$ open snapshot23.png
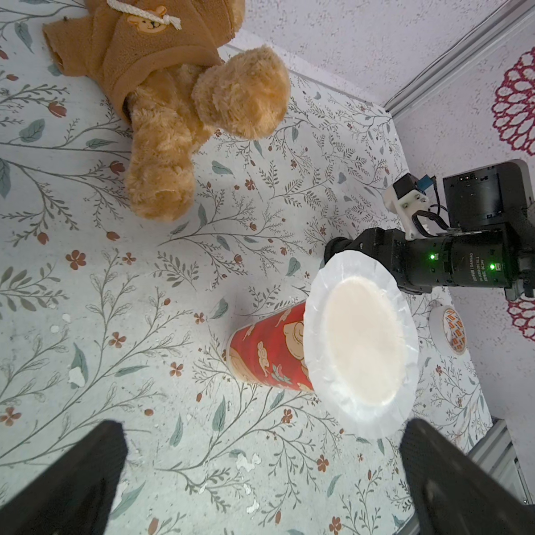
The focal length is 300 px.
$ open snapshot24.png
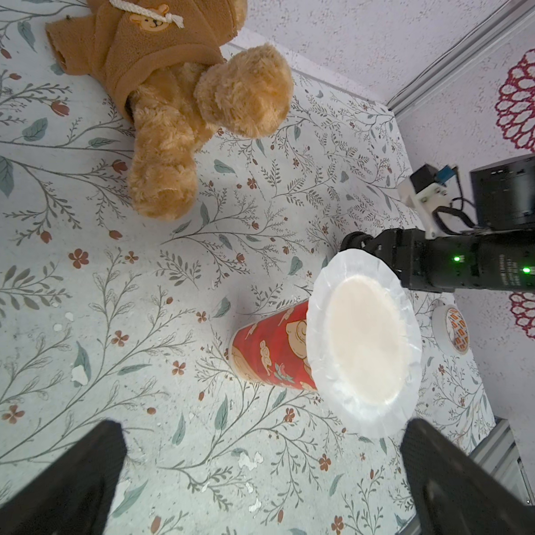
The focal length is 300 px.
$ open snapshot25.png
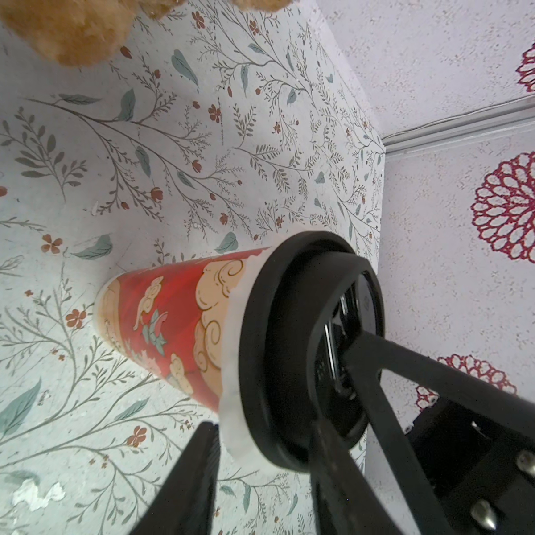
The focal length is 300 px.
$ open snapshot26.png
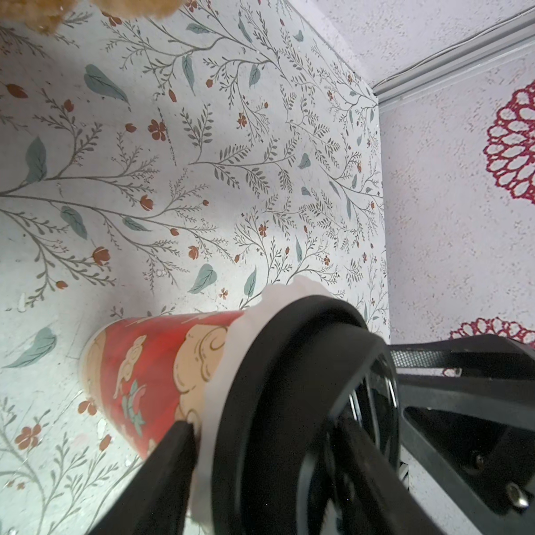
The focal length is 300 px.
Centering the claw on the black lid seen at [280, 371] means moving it 3 mm to the right and 23 mm up.
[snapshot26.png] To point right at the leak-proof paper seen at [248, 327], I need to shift 7 mm to the left and 28 mm up.
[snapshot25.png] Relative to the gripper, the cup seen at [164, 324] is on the left.
